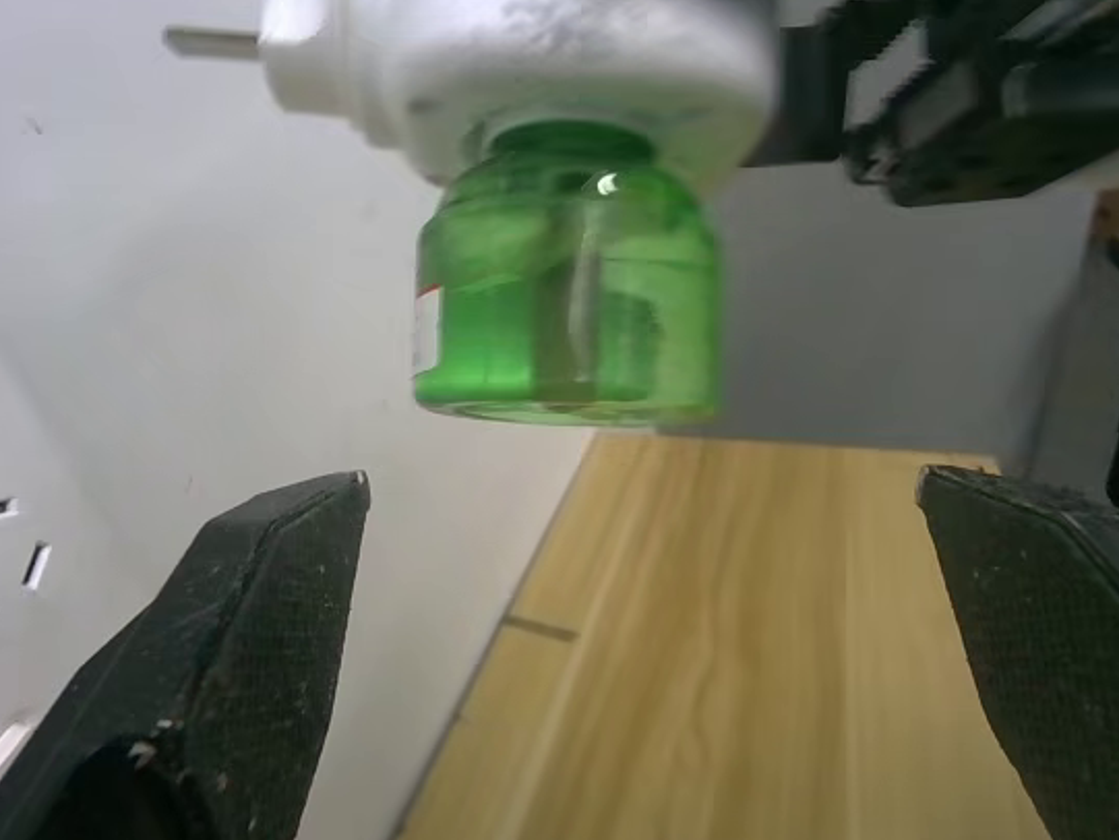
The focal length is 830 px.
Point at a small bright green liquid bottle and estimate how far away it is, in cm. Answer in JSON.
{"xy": [569, 257], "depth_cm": 9.6}
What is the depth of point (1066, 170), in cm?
13.4
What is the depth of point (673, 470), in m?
0.599
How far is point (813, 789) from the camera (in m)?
0.355
